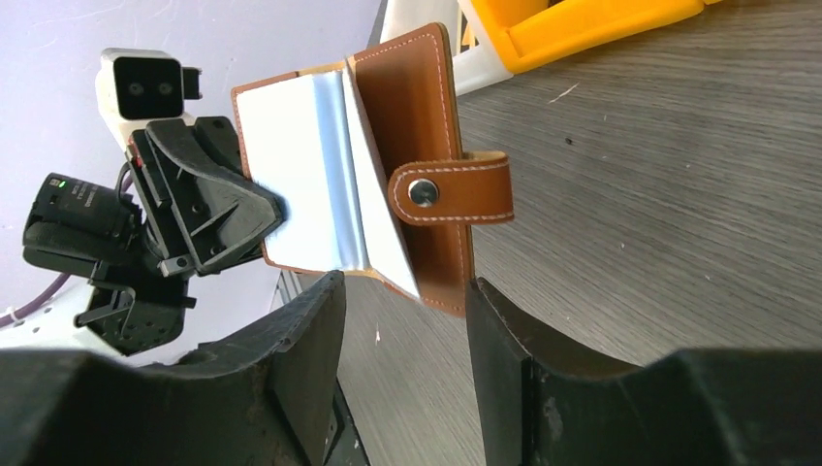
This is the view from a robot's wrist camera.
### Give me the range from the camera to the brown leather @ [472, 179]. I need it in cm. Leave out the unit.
12.9

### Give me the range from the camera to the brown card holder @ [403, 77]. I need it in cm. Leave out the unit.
15.0

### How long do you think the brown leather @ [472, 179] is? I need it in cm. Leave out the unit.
3.9

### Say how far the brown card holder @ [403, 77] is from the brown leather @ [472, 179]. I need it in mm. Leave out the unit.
50

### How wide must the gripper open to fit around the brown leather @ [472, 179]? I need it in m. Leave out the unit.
0.019

